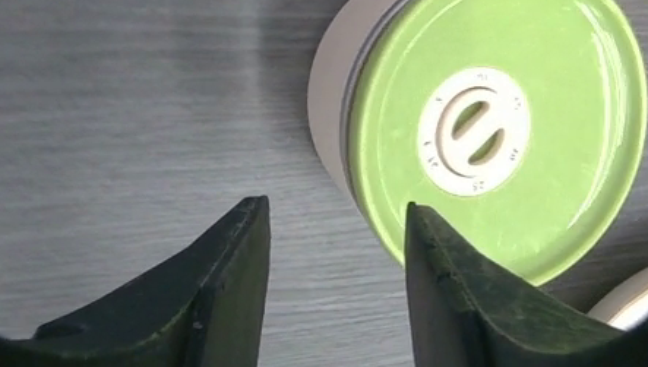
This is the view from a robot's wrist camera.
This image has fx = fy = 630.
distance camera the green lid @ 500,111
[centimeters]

21 cm

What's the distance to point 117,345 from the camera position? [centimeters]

7 cm

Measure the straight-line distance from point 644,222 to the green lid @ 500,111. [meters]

0.17 m

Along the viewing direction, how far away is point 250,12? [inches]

10 in

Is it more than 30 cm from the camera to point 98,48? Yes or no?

No

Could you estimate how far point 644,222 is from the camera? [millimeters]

331 mm

